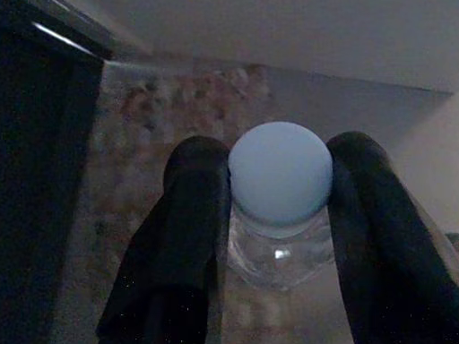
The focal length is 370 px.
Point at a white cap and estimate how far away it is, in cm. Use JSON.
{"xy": [279, 162], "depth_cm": 8.9}
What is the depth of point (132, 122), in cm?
69.1
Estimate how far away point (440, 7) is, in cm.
32.4
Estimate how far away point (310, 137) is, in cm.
9.2
